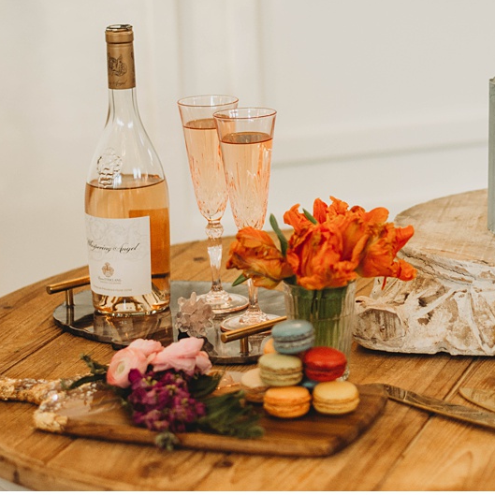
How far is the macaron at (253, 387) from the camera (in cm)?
117.7
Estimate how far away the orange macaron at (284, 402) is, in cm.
112.8
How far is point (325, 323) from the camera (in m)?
1.229
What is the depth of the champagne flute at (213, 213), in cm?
141.0
